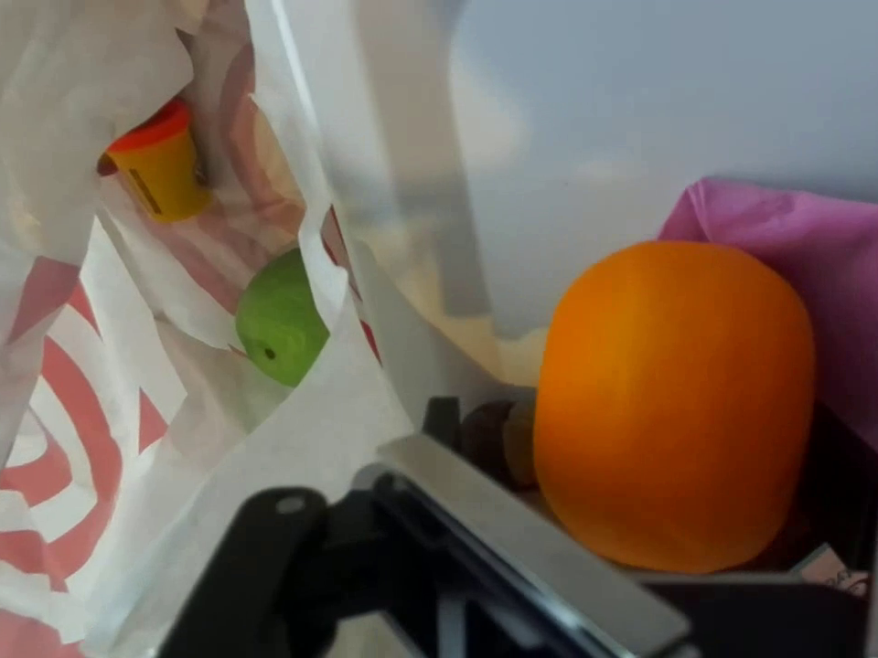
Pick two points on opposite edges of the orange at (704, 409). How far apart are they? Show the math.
Physical size ~ 5.6 cm
Edges: (538, 390), (809, 421)
Apparent size = sqrt((809 - 538)**2 + (421 - 390)**2) = 273 px
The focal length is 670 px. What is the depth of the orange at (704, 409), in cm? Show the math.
Depth = focal length * physical size / apparent size = 670 * 5.6 / 273 = 13.7 cm
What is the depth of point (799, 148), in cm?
16.0
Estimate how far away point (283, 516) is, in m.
0.10
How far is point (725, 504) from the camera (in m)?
0.13
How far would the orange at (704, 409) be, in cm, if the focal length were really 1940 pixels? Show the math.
Depth = focal length * physical size / apparent size = 1940 * 5.6 / 273 = 39.8 cm
